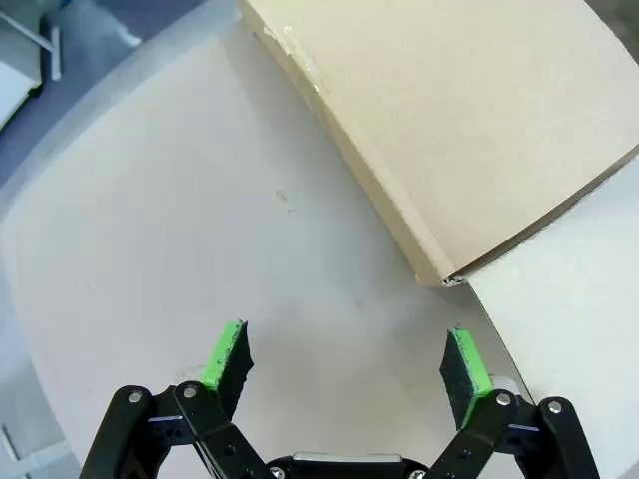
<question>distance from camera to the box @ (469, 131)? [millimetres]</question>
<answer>124 mm</answer>
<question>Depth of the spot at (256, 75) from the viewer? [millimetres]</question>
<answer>267 mm</answer>
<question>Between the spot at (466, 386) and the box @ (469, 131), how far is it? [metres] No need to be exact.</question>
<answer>0.09 m</answer>
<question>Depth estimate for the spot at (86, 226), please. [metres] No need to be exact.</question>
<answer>0.28 m</answer>
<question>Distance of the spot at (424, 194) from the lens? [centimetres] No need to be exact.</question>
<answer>13 cm</answer>
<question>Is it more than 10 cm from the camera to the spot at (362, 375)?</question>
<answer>yes</answer>
